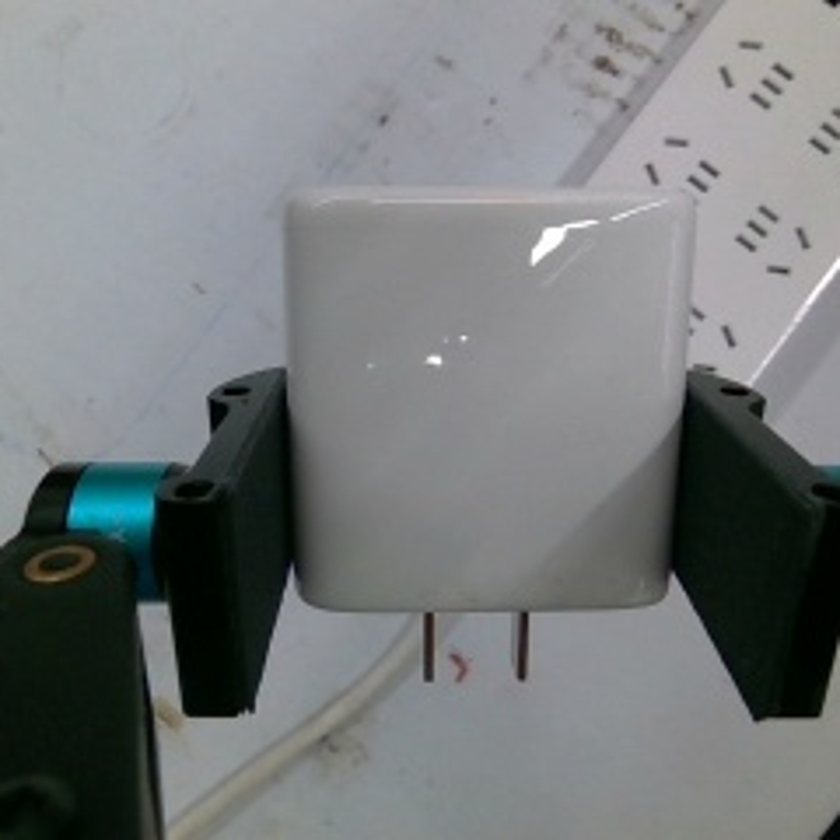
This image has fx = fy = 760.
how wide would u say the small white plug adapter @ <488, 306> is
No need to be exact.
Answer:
0.05 metres.
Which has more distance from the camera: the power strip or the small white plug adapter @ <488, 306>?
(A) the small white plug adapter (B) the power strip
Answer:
(B)
